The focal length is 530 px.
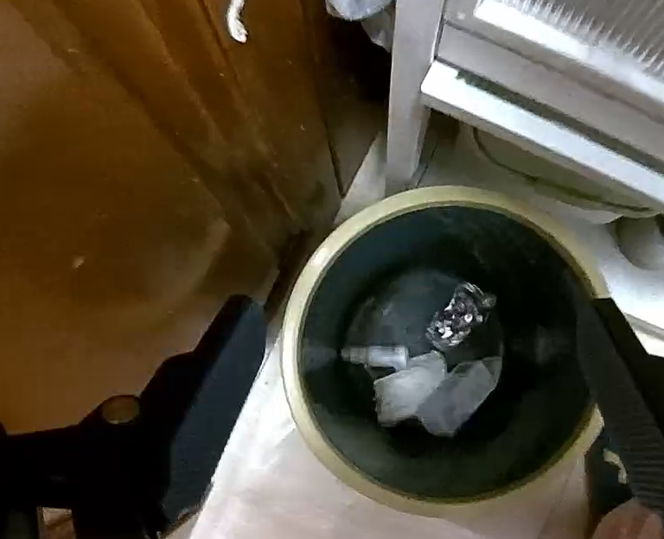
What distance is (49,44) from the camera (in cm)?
11.0

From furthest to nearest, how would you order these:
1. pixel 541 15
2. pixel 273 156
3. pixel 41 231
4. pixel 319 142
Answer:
pixel 319 142, pixel 273 156, pixel 541 15, pixel 41 231

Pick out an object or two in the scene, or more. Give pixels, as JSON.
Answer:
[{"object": "round trash bin", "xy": [318, 428]}]

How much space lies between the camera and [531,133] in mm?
221

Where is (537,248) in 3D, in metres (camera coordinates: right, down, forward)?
(0.151, -0.013, 0.375)

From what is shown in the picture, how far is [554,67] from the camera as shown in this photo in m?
0.19

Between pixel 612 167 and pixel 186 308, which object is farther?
pixel 186 308

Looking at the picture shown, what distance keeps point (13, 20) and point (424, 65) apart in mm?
174

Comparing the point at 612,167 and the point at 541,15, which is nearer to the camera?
the point at 541,15

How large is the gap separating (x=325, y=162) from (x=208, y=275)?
134 millimetres

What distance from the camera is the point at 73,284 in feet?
0.59

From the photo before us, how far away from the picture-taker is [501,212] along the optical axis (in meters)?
0.35

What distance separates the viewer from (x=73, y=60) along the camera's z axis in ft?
0.40

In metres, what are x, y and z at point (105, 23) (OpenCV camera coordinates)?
(-0.063, -0.061, 0.123)

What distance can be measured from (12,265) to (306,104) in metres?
0.20

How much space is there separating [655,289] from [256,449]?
45.6 cm

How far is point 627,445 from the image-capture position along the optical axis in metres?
0.08

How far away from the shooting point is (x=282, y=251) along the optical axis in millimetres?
424
